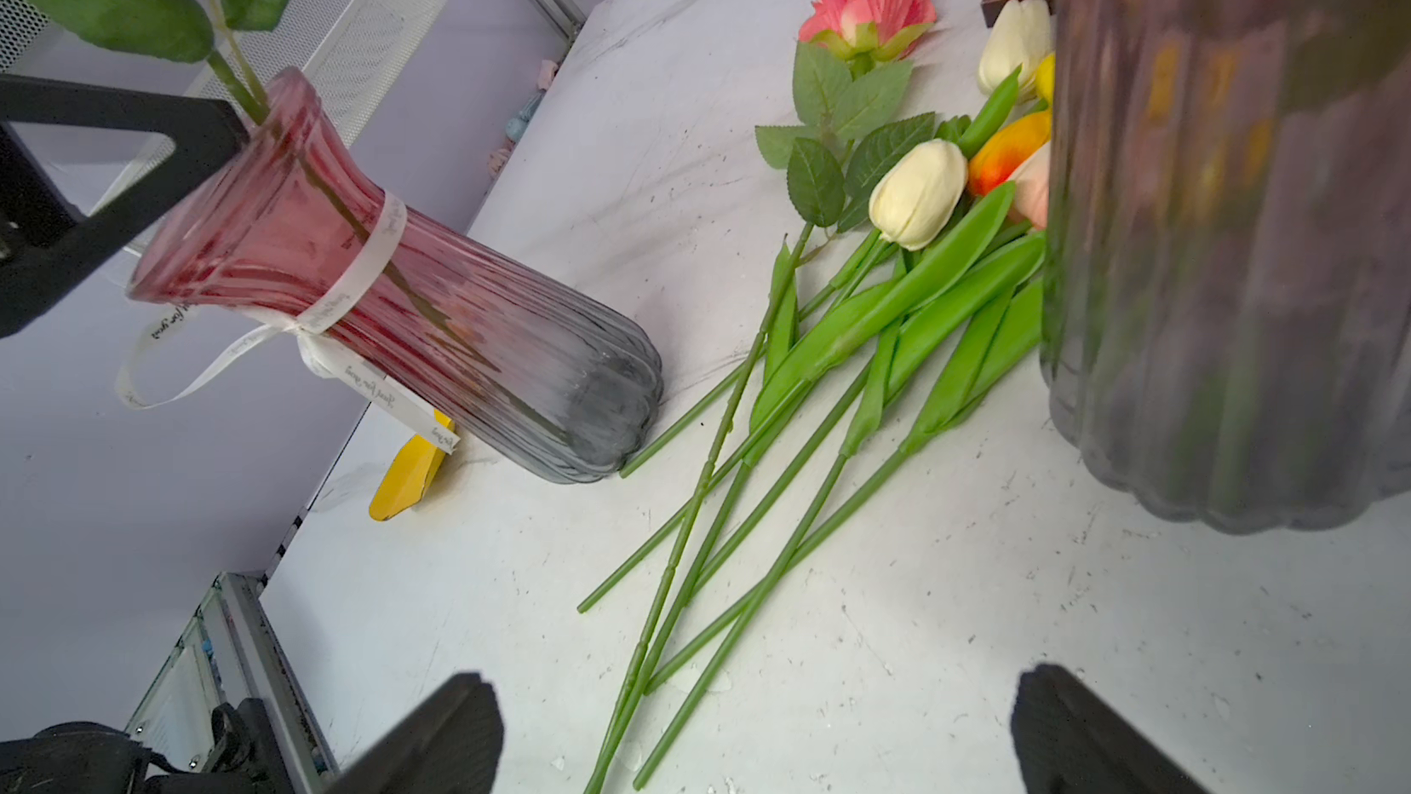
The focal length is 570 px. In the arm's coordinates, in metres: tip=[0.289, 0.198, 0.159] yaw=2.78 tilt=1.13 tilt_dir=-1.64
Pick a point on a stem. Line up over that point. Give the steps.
Stem: pixel (785, 556)
Going straight down, the gripper lands at: (972, 744)
Gap right in the picture ≈ -0.066 m
Gap up in the picture ≈ 0.067 m
Picture right, in the arm's axes = (cos(yaw), sin(yaw)) = (cos(2.78), sin(2.78)) = (-0.935, 0.354)
Picture up, in the arm's axes = (-sin(yaw), cos(yaw)) = (-0.354, -0.935)
Move = gap right × picture right + gap up × picture up = -0.066 × (-0.935, 0.354) + 0.067 × (-0.354, -0.935) = (0.038, -0.086) m
New position = tip + move = (0.289, 0.198) + (0.038, -0.086) = (0.327, 0.112) m
Distance to move = √(0.038² + (-0.086)²) = 0.094 m
Lined up to begin with (within 0.02 m)? 0.094 ≥ 0.02, so no
